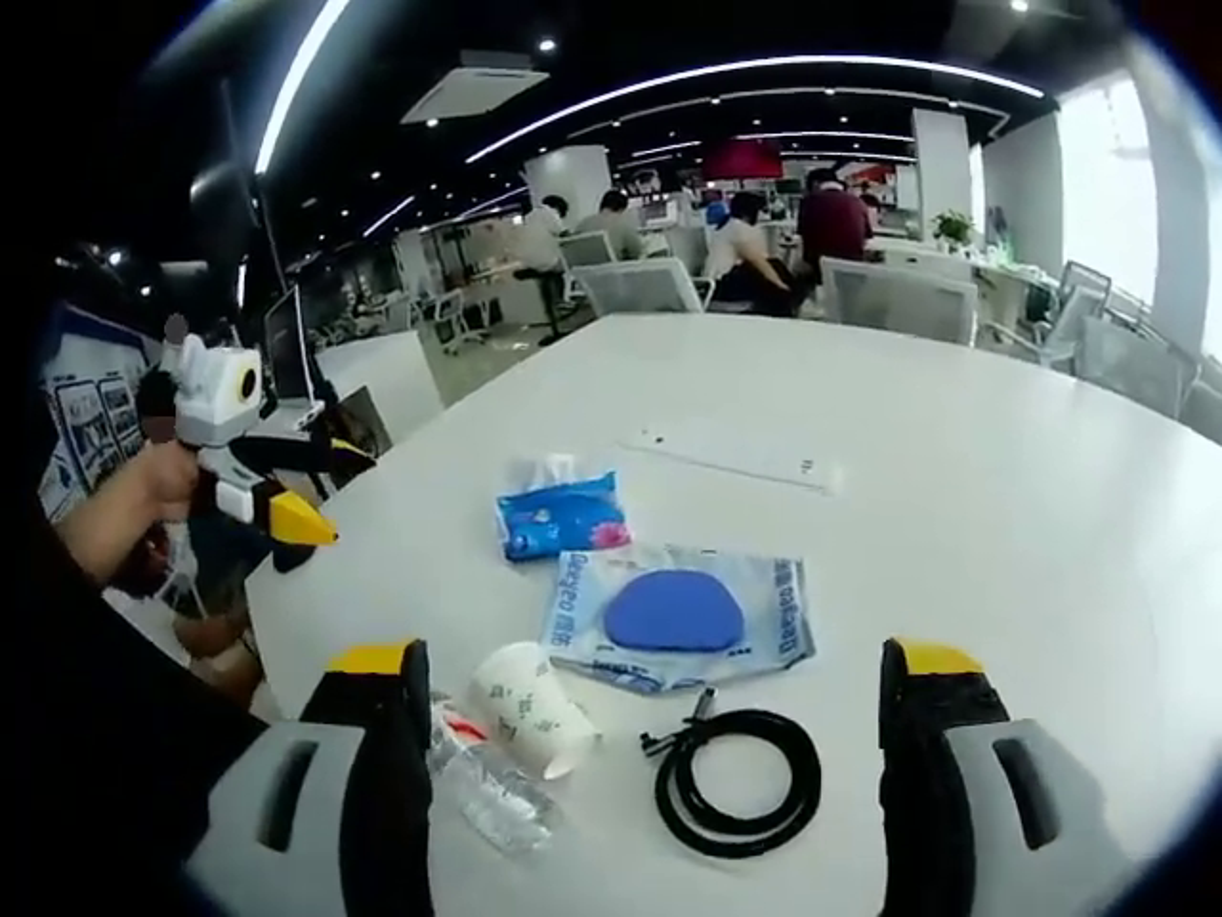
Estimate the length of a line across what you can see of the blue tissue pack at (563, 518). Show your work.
Physical span ≈ 12.9 cm
Opposite edges: (501, 531), (619, 507)
Span in the image = √((619 - 501)² + (531 - 507)²) = 120 px
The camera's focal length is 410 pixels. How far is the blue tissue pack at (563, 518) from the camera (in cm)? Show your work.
Distance from the camera = focal length · physical span / span in the image = 410 · 12.9 / 120 = 44.1 cm
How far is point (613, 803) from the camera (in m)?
0.209
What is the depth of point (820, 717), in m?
0.236
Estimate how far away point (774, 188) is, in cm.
277.0
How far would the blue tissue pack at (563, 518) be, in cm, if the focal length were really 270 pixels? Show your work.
Distance from the camera = focal length · physical span / span in the image = 270 · 12.9 / 120 = 29.0 cm
